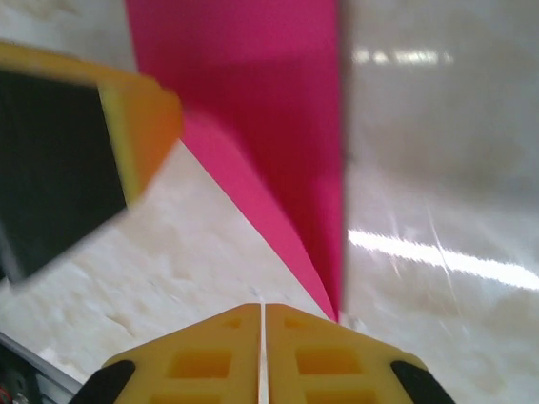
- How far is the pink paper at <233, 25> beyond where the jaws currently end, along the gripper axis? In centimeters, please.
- 7.9 centimeters
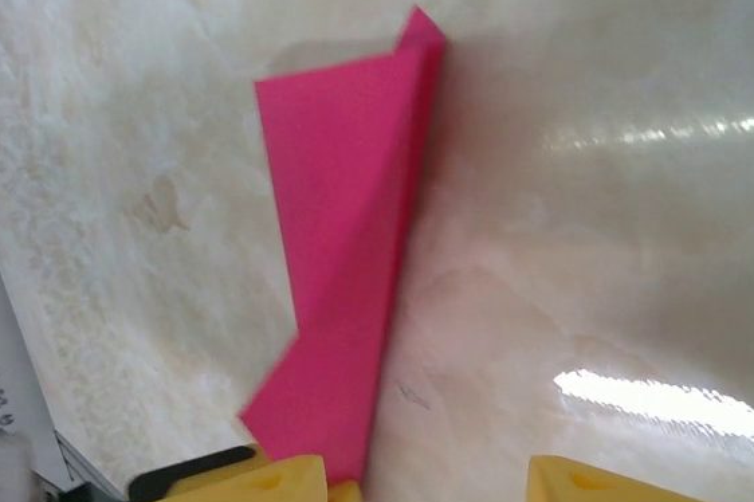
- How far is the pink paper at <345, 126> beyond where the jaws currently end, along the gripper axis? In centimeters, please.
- 8.0 centimeters
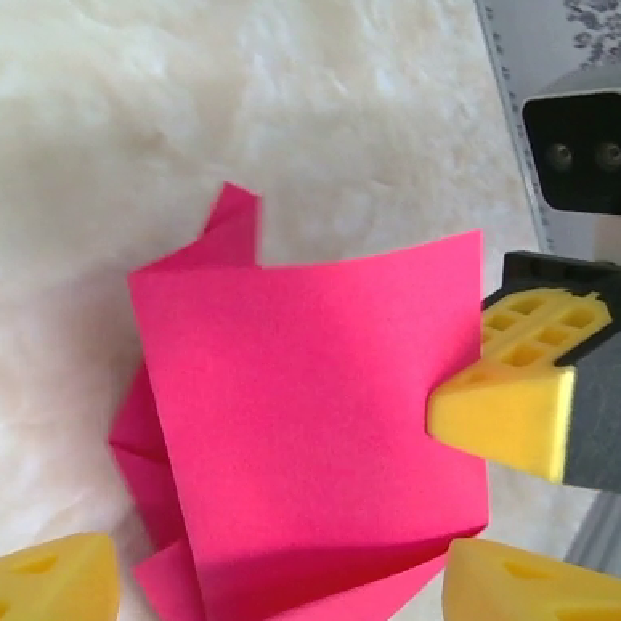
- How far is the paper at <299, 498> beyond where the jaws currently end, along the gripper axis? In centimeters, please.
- 6.9 centimeters
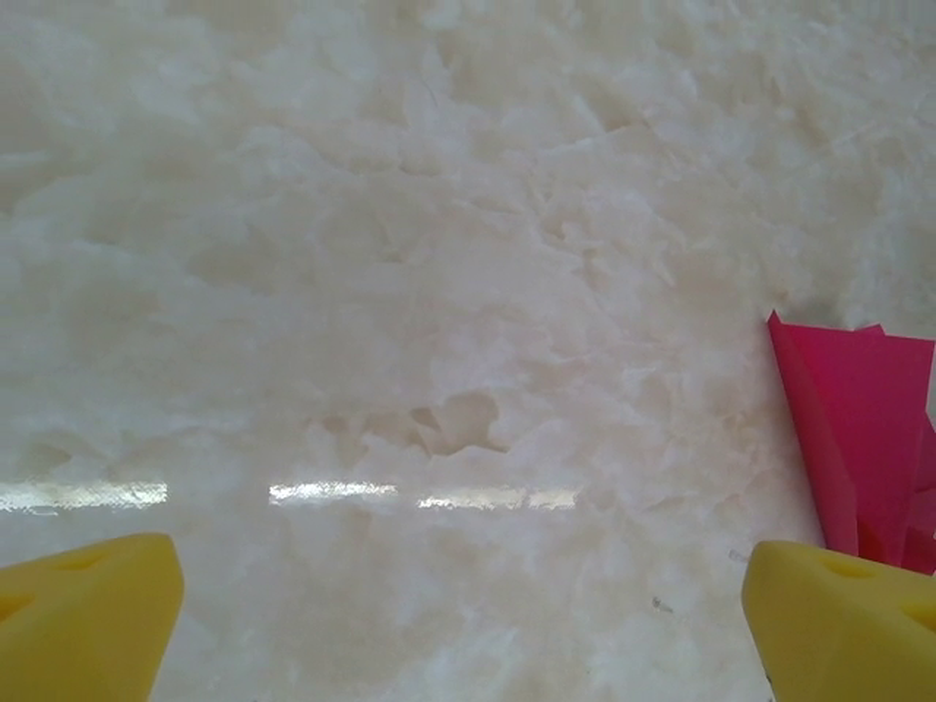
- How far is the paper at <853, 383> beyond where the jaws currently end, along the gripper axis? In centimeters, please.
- 19.5 centimeters
